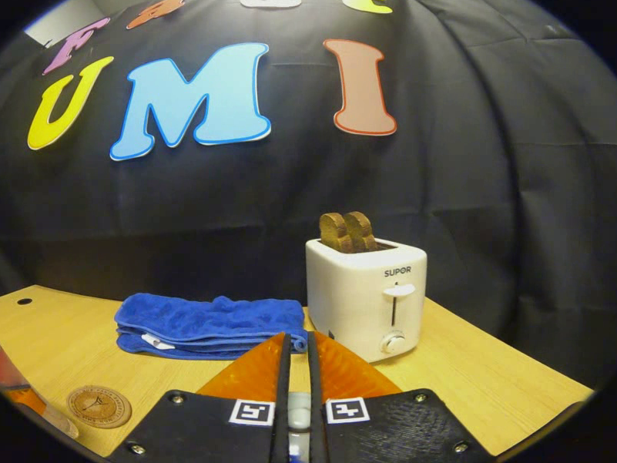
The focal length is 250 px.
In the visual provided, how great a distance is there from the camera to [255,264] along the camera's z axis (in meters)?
0.461

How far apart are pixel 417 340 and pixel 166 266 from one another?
461 millimetres

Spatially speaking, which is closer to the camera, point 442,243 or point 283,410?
point 283,410

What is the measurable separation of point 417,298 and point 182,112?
541mm

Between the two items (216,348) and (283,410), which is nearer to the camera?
(283,410)

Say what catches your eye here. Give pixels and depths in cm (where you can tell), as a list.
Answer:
- round coaster (98, 406)
- folded blue towel (207, 321): 33.6 cm
- white toaster (368, 296): 24.8 cm

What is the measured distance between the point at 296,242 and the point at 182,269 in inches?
9.36

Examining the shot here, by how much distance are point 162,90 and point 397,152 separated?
0.550 m

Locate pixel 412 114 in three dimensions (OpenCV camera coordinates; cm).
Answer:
(25.9, -32.3, 50.2)

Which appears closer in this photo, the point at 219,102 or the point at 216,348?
the point at 216,348

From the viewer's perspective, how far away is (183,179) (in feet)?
1.358

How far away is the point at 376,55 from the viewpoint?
1.548 ft

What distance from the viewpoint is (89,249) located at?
388 mm

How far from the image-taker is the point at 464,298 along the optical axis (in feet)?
1.550

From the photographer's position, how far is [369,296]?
24.8cm

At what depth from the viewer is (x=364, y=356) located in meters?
0.255

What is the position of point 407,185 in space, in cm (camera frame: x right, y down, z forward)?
(22.3, -11.6, 50.9)

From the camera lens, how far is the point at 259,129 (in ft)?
1.391
